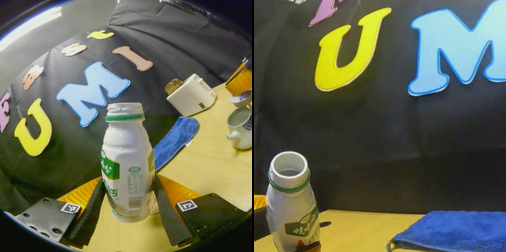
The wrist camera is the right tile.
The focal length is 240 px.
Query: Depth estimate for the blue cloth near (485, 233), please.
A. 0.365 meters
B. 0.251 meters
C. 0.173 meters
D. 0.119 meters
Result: A.
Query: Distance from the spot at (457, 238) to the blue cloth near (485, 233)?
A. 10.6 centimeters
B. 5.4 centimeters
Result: B.
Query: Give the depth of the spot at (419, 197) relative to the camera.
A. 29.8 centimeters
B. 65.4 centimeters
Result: B.
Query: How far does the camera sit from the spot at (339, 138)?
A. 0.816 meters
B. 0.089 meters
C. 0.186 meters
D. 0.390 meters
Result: A.
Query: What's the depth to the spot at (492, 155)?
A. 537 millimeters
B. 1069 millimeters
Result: A.
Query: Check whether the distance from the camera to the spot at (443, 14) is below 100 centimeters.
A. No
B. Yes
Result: B.
